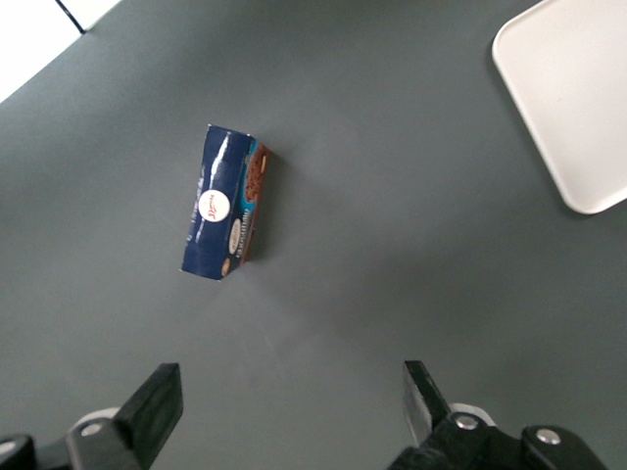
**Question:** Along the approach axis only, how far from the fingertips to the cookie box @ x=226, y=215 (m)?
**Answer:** 0.234

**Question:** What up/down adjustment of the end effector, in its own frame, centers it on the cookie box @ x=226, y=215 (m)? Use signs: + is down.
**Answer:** -0.039

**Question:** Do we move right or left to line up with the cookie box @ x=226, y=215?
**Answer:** left

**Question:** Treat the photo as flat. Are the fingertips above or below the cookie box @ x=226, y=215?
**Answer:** below

